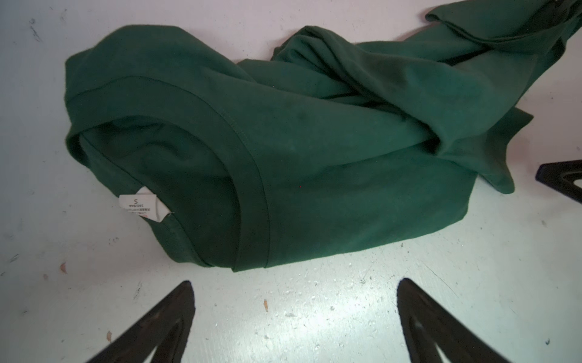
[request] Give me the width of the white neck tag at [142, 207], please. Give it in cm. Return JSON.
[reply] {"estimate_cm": 1.8}
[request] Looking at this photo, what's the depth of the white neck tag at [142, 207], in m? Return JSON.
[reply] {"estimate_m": 0.142}
